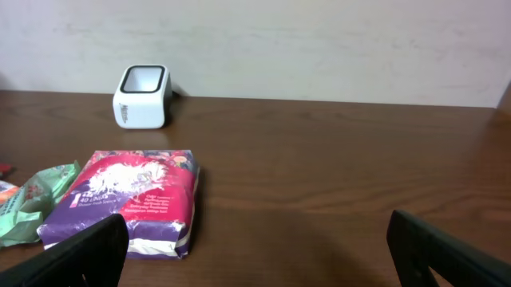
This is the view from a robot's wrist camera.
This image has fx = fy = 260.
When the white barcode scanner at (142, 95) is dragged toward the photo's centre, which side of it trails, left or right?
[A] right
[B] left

B

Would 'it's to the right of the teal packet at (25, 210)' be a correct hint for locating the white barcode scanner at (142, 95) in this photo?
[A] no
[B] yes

B

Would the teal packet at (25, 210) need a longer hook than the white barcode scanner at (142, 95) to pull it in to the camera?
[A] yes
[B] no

B

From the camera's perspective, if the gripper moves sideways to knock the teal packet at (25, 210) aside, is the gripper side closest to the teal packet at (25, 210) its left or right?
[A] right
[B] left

B

